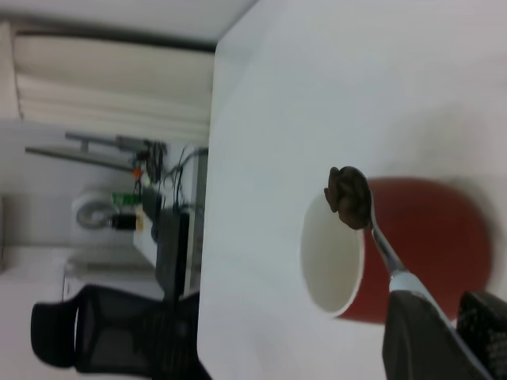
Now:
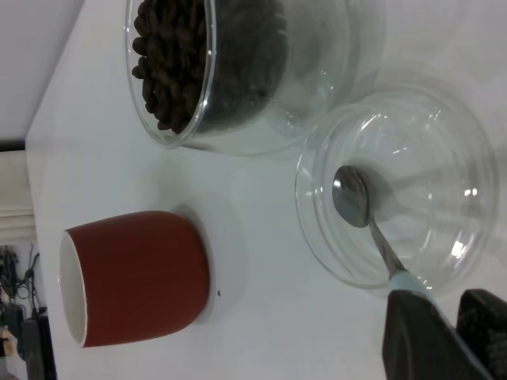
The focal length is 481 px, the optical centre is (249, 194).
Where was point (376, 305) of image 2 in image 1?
out of view
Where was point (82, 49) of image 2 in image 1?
out of view
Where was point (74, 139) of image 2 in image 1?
[289, 59]
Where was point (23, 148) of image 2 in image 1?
[213, 51]
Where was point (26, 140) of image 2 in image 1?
[218, 45]
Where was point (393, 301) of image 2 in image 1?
on the gripper
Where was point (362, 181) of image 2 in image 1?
out of view
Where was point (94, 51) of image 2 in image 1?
out of view
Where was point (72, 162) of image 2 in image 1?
[279, 83]
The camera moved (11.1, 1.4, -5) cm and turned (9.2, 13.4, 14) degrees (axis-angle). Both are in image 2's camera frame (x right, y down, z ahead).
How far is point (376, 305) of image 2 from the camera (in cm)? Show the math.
Match in image 1: out of view, so can't triangulate
Estimated depth ≈ 21.9 cm
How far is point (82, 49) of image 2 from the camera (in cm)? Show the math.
Match in image 1: out of view, so can't triangulate
Estimated depth ≈ 55.5 cm
